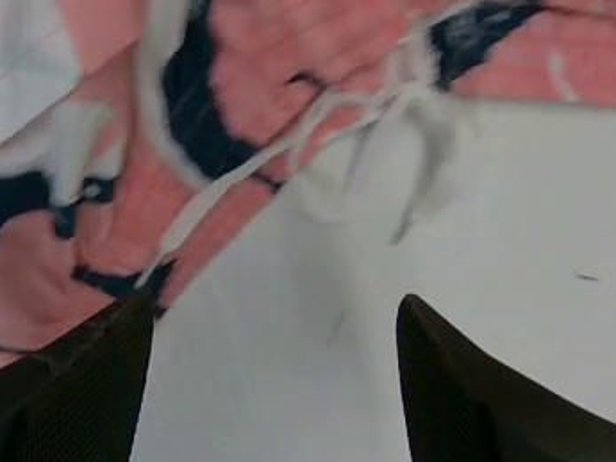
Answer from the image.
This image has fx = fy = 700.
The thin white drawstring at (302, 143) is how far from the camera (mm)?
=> 214 millimeters
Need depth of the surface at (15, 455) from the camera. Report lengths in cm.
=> 7.9 centimeters
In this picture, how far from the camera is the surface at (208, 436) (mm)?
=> 261 millimeters
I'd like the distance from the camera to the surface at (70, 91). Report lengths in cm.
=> 16.5 centimeters
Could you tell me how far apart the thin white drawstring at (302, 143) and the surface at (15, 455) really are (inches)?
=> 5.9 inches
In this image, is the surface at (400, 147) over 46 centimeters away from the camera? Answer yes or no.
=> no
